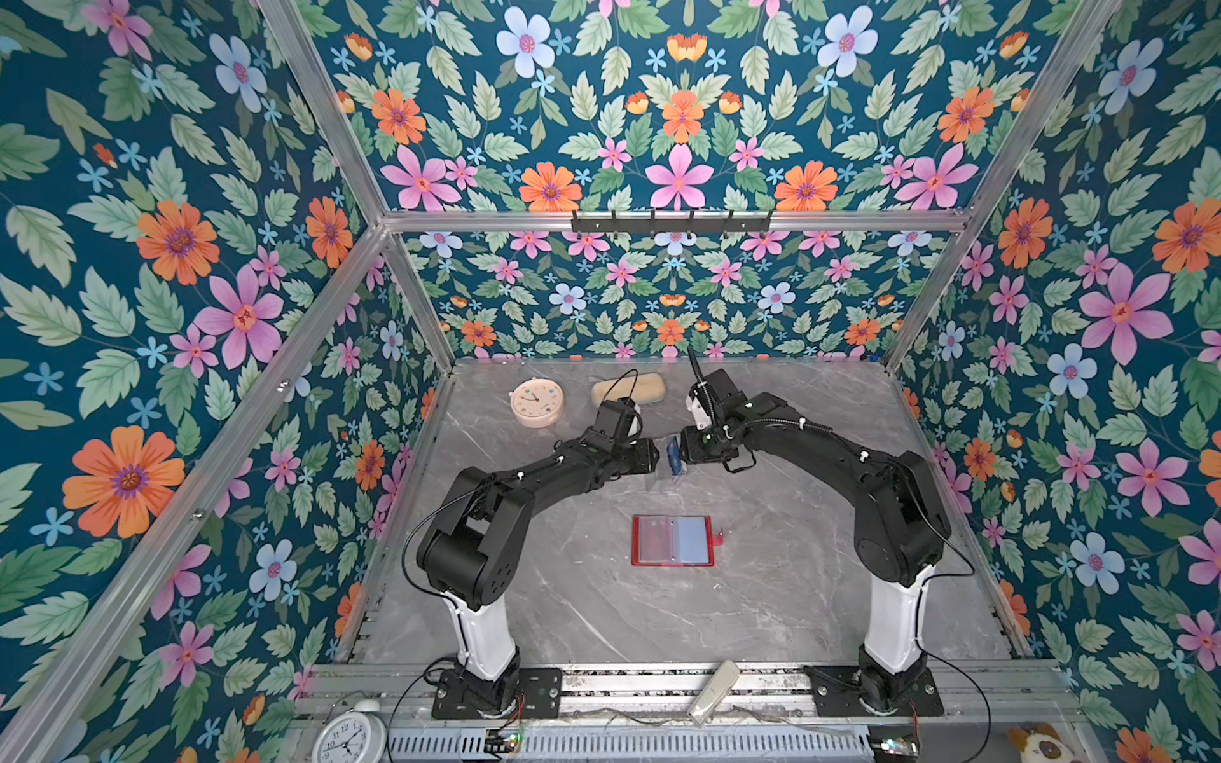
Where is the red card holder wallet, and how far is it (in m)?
(658, 541), 0.916 m
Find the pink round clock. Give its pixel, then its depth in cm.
(537, 402), 111.4 cm
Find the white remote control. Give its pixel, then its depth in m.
(715, 692), 0.721 m
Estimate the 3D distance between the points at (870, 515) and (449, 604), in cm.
49.1
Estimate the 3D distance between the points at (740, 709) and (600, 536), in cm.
37.9
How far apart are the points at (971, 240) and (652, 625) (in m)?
0.99
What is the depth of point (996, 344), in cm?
91.0
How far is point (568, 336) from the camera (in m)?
1.22
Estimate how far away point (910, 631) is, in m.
0.60
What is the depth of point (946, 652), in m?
0.80
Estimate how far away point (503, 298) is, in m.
1.12
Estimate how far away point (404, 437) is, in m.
1.09
